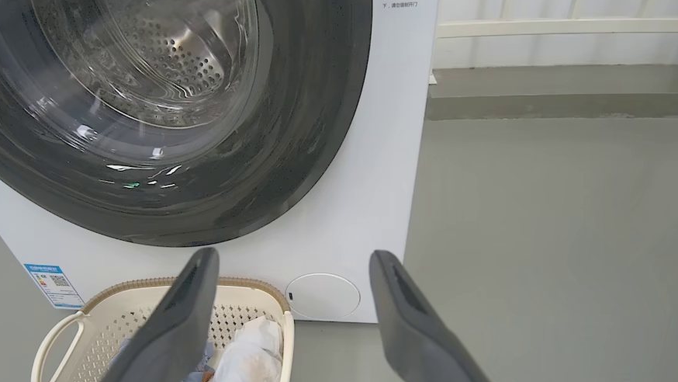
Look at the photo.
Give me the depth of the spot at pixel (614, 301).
Estimated at 62.8 cm.

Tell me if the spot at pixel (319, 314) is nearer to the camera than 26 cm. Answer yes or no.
No.

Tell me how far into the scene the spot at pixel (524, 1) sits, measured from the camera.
113.4 cm.

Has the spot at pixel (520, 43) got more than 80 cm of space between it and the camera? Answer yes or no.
Yes.

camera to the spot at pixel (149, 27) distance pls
38.0 cm from the camera.

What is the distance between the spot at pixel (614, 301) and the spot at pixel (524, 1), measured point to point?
roughly 86.3 cm

